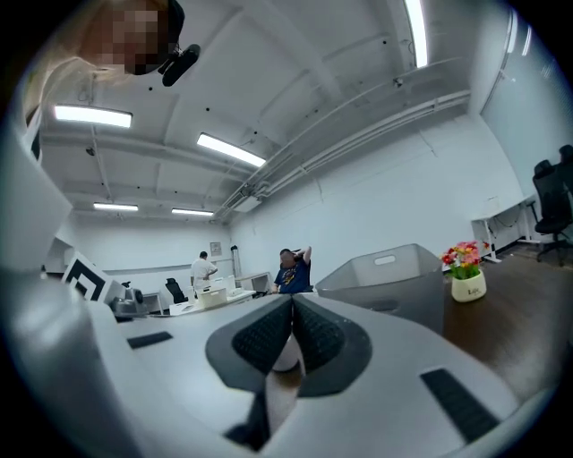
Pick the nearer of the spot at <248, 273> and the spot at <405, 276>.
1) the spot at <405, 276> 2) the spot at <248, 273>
1)
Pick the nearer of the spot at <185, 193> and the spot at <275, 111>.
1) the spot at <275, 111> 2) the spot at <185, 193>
1)
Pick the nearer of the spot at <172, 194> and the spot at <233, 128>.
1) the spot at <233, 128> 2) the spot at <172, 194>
1)
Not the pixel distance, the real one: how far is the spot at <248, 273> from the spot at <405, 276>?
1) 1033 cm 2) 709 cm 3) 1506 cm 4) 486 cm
4)
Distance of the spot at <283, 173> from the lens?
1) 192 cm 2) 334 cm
2)
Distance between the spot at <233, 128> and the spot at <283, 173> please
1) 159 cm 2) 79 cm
1)
